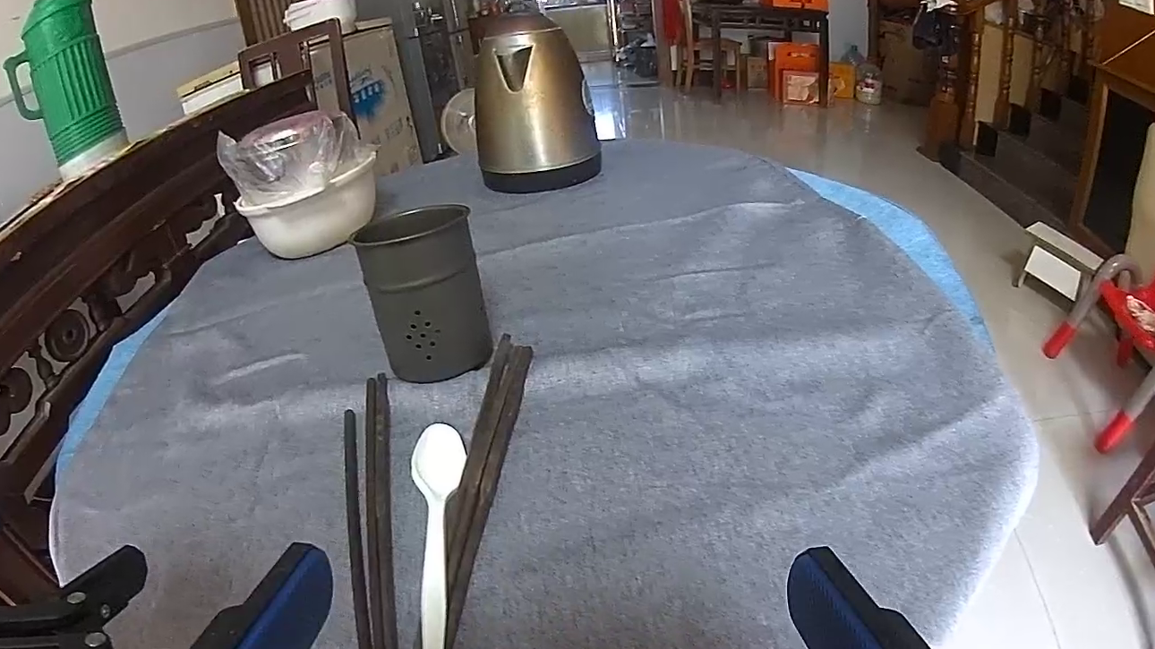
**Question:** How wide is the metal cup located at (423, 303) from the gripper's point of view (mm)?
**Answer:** 74 millimetres

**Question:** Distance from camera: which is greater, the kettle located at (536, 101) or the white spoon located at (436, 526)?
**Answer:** the kettle

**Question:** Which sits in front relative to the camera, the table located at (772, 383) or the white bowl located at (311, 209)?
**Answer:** the table

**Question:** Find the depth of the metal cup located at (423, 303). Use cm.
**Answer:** 33.0 centimetres

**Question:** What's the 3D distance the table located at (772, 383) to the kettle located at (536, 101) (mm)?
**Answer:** 430 millimetres

